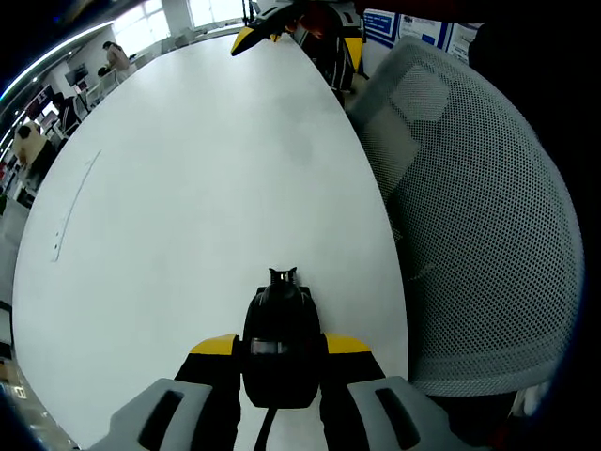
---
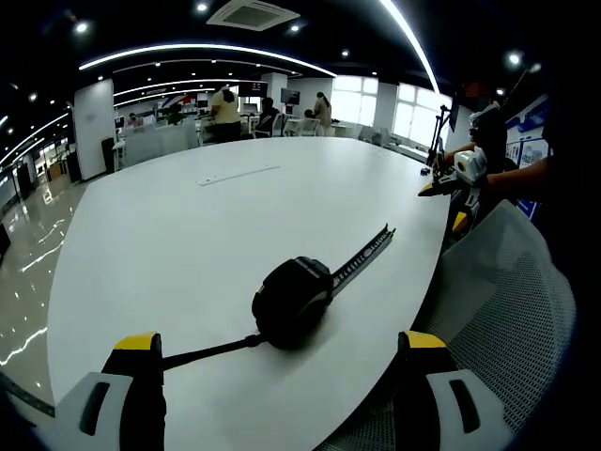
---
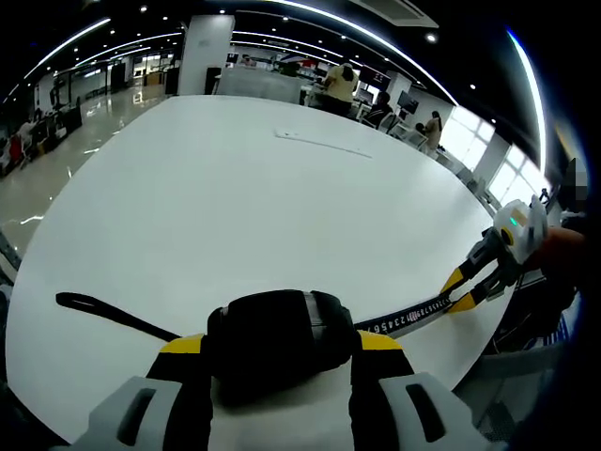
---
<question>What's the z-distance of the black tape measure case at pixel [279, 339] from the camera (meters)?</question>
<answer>0.075 m</answer>
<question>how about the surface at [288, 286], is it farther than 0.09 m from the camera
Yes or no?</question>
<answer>yes</answer>
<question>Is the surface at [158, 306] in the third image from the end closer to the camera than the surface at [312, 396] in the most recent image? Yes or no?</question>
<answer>no</answer>
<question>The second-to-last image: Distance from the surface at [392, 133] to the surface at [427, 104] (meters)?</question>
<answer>1.462 m</answer>
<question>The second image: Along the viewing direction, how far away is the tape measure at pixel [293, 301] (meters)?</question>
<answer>0.165 m</answer>
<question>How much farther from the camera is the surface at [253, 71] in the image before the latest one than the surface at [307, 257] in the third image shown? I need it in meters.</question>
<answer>4.782 m</answer>
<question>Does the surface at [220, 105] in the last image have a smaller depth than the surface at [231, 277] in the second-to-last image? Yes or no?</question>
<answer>no</answer>
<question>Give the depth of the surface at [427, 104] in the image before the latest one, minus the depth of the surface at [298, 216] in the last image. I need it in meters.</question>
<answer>3.142 m</answer>
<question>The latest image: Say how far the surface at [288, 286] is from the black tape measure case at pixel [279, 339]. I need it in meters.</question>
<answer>0.109 m</answer>
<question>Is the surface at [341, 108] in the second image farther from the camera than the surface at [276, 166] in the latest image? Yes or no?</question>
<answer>yes</answer>
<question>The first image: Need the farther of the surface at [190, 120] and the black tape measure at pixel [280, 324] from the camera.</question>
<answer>the surface at [190, 120]</answer>
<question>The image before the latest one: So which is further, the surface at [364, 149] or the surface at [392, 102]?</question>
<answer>the surface at [392, 102]</answer>
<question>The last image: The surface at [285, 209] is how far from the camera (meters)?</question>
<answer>0.251 m</answer>
